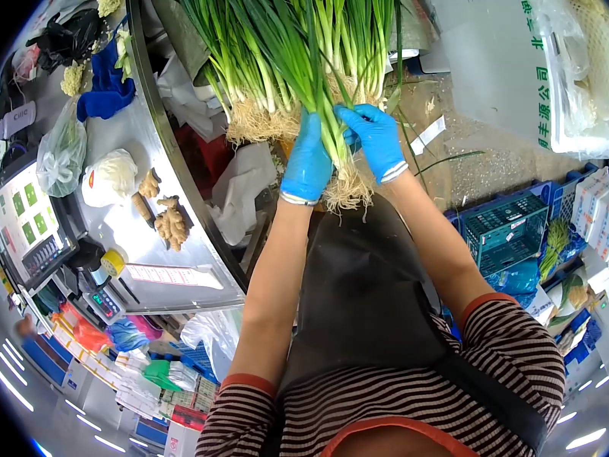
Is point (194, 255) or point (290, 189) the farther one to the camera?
point (194, 255)

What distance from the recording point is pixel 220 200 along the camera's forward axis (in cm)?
76.5

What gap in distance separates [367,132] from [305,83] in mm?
132

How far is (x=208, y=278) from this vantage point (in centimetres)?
62.3

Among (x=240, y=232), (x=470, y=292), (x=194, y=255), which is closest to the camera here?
(x=470, y=292)

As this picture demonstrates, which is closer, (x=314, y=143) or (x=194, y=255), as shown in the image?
(x=314, y=143)

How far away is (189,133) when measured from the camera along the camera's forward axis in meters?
0.925

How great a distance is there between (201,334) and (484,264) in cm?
182.3

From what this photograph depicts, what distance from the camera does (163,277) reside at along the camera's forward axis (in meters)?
0.651

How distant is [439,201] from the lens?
1340 millimetres

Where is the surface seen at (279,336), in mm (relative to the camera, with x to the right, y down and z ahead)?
(-40, 164, 330)

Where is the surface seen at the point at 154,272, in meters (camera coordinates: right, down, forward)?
(-0.491, 0.142, 0.641)

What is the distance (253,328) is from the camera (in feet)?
1.073

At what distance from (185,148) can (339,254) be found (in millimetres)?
848

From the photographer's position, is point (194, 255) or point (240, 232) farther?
point (240, 232)

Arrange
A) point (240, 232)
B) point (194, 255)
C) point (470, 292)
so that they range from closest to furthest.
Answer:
point (470, 292), point (194, 255), point (240, 232)

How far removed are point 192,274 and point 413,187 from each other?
2.008ft

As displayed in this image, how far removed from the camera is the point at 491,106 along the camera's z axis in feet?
3.021

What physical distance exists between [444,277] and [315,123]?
313 mm

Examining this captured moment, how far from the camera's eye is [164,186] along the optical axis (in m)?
0.487

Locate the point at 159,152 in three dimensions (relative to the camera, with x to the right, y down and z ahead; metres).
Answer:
(-0.324, -0.163, 0.425)

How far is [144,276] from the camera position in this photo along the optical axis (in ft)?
2.183

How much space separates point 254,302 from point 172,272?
0.441m
